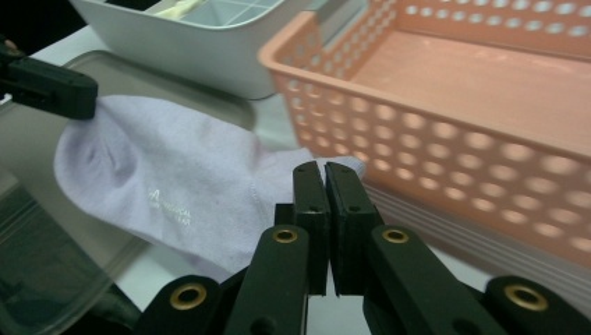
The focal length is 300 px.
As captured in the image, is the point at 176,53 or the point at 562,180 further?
the point at 176,53

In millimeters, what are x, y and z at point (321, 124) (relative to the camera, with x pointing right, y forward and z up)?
(18, 204, 29)

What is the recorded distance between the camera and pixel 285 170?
14.3 cm

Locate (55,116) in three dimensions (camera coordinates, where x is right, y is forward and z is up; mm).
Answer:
(-264, 331, 57)

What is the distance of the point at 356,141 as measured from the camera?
0.625 ft

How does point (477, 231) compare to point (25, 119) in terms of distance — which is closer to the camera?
point (477, 231)

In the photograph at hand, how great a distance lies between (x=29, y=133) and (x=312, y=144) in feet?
1.01

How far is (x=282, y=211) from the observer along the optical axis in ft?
0.30

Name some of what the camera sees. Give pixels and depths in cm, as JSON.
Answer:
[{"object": "pink basket", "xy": [488, 110], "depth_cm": 23.4}, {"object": "sock", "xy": [169, 207], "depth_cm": 16.1}]

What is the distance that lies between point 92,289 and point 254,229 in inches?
5.61

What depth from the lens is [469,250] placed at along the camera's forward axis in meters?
0.18

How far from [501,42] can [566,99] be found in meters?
0.08

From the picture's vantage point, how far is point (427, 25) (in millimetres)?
302

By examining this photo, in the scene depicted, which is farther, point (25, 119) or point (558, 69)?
point (25, 119)

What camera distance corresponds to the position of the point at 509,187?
14.4 cm

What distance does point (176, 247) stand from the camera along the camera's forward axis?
0.16 metres

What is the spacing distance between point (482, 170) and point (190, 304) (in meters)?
0.15

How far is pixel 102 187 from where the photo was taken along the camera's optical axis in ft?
0.58
